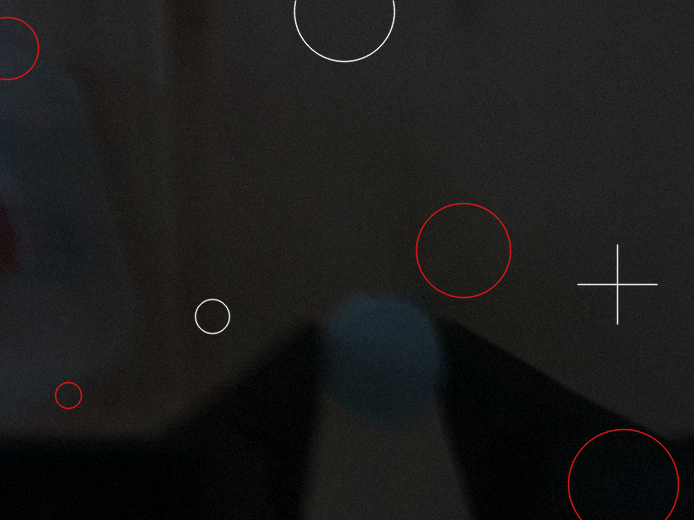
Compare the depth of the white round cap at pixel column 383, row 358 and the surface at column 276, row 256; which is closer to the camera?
white round cap at pixel column 383, row 358

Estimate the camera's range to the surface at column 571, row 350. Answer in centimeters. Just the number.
15.2

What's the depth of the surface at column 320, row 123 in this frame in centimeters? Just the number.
16.3

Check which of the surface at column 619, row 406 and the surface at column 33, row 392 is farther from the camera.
surface at column 33, row 392

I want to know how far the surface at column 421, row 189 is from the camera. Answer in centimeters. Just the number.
15.9

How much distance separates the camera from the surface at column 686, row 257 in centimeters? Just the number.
14.6

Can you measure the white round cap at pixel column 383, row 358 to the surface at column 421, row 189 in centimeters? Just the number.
8.0

